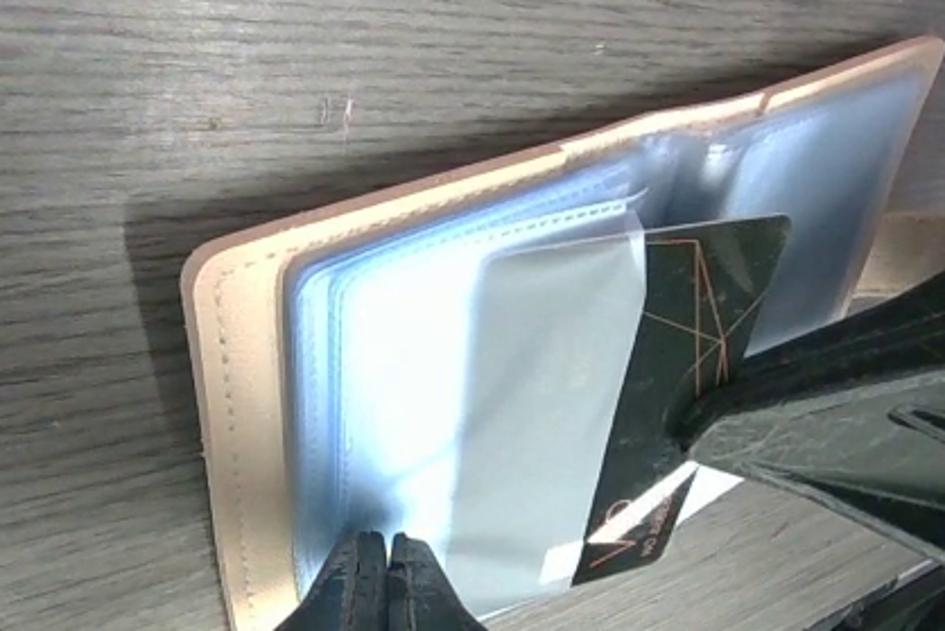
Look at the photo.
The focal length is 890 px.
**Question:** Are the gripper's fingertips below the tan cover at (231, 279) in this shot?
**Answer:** Yes.

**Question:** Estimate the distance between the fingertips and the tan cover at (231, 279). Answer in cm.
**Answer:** 5.8 centimetres.

